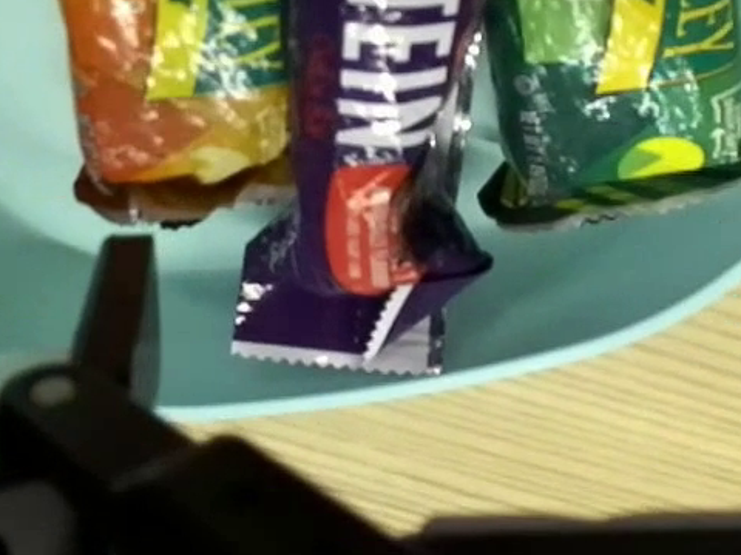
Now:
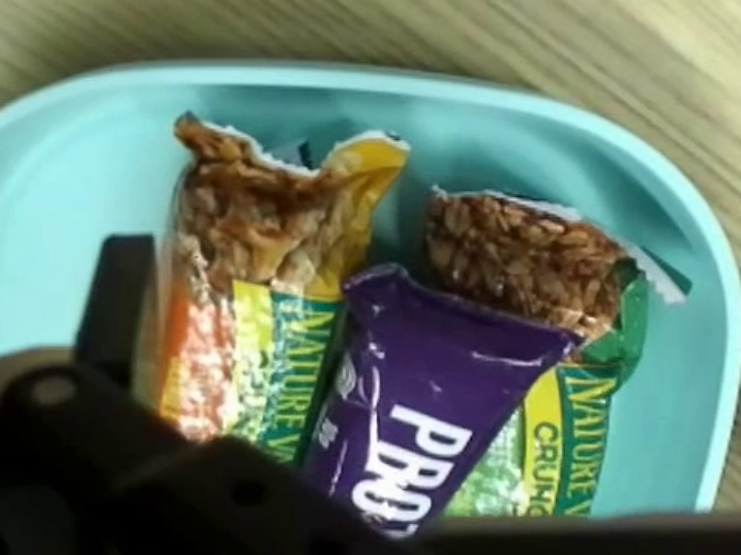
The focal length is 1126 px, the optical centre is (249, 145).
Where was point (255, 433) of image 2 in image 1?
out of view
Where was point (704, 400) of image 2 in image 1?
out of view
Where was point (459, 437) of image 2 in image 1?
out of view
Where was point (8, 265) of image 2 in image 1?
out of view
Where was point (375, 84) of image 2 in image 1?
out of view
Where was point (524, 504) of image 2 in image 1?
out of view
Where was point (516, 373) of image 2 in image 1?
out of view
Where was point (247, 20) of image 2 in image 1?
out of view
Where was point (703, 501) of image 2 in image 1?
out of view
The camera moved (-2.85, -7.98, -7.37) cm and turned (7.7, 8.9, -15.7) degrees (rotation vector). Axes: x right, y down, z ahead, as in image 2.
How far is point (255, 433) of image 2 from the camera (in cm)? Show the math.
Same point in image 1: out of view, so can't triangulate
Depth by eye ≈ 24.4 cm
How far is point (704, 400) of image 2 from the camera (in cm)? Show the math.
Same point in image 1: out of view, so can't triangulate
Depth by eye ≈ 24.7 cm
